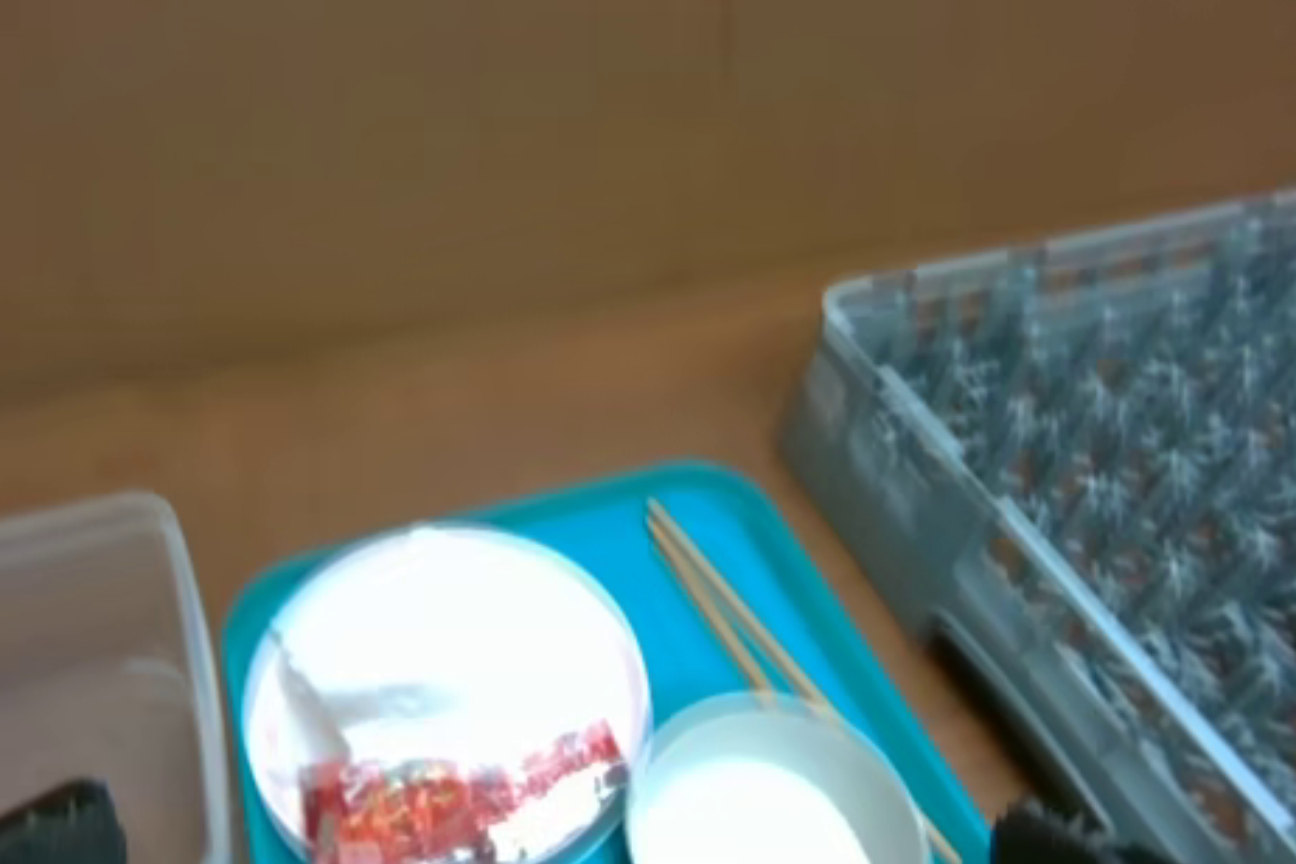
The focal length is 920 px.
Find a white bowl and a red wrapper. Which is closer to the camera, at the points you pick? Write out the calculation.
White bowl: at (767, 784), depth ≈ 40.5 cm
Red wrapper: at (410, 823), depth ≈ 36.7 cm
Depths: 36.7 < 40.5
Closer to the camera: red wrapper
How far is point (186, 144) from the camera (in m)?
0.49
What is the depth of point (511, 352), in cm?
62.4
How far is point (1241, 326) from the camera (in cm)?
62.2
